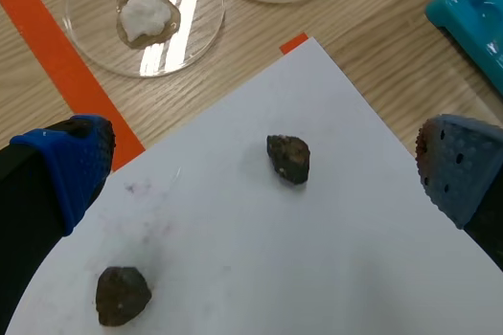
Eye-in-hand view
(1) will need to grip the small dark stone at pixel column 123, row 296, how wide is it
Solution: 2.4 cm
